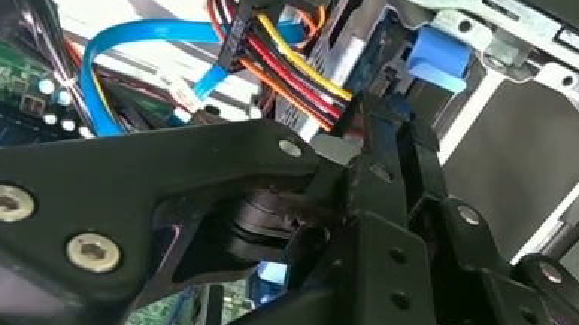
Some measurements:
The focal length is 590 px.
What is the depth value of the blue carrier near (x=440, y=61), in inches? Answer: 6 inches
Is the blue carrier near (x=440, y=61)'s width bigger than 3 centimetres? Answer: no
